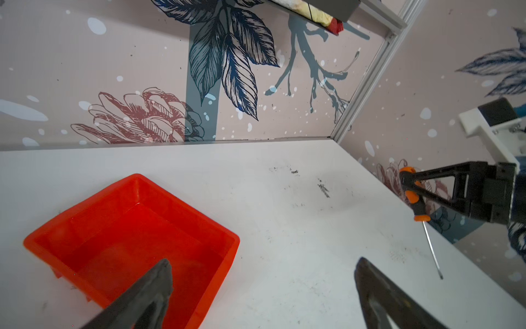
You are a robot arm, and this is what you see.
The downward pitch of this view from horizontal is 36°.
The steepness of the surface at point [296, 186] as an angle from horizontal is 0°.
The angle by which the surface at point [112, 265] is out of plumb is 87°.
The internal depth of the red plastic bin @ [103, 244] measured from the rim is 5.7 cm.
